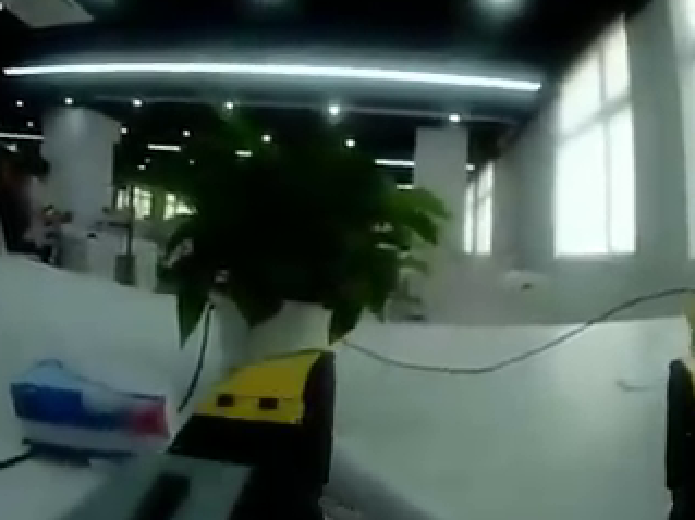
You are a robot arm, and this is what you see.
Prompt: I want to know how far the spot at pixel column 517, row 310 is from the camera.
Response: 2.94 meters

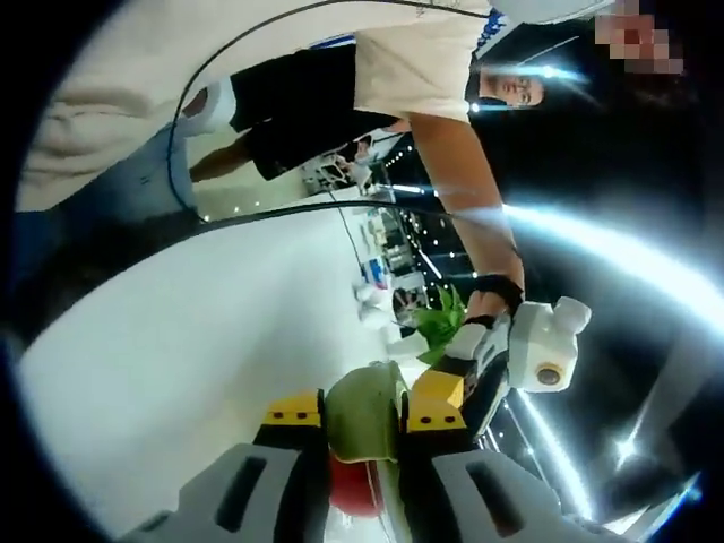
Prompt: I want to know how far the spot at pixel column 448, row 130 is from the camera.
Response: 0.26 meters

